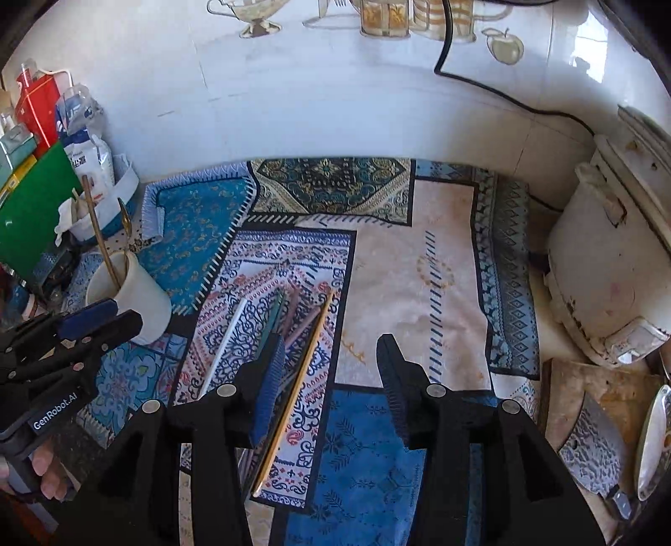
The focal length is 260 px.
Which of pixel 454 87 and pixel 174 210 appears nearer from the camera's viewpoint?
pixel 454 87

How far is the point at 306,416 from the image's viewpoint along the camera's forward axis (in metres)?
0.222

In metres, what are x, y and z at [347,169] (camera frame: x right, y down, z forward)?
(0.027, -0.151, 0.341)

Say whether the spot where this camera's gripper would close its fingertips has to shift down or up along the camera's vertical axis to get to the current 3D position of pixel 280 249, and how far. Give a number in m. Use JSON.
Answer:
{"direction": "up", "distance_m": 0.073}

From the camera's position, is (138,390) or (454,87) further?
(138,390)

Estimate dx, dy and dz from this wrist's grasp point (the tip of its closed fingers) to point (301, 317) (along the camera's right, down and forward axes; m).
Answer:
(-0.030, 0.007, 0.150)

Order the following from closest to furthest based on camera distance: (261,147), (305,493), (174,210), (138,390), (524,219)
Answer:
1. (305,493)
2. (138,390)
3. (524,219)
4. (261,147)
5. (174,210)

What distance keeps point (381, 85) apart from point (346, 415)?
361mm

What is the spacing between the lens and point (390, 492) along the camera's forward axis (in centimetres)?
17.2

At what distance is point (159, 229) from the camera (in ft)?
1.205

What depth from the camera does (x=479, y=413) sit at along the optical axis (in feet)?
0.211

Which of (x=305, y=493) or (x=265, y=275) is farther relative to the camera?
(x=265, y=275)

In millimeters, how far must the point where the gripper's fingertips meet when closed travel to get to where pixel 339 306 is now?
151

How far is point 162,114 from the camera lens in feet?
0.993

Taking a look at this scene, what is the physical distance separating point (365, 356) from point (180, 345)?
21.6 cm

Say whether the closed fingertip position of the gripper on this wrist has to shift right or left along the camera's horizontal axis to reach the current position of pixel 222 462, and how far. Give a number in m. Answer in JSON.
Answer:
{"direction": "left", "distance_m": 0.027}

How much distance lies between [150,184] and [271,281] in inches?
13.54

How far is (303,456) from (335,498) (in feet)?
0.174

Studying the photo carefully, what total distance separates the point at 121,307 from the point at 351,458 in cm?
27.3

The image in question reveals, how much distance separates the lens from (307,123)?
306 mm

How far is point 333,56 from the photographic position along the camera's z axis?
219 mm

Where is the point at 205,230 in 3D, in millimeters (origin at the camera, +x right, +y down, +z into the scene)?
(-193, -74, 371)

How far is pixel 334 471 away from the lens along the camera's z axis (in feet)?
0.623

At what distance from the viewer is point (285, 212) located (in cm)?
37.4

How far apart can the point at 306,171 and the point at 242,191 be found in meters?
0.127

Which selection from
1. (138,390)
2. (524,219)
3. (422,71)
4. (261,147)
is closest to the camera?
(422,71)

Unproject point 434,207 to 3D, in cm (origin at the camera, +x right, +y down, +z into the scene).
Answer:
(15.3, -10.1, 34.2)
